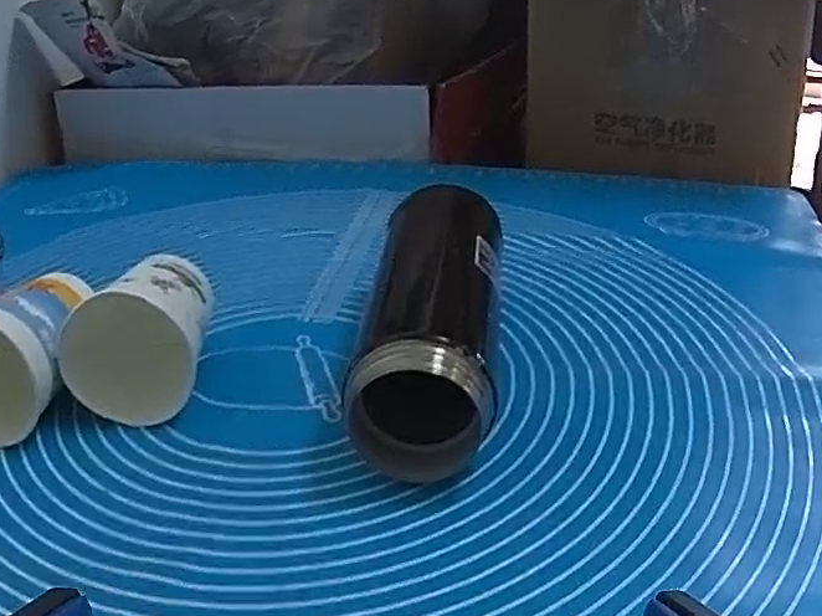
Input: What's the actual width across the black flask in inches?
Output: 2.1 inches.
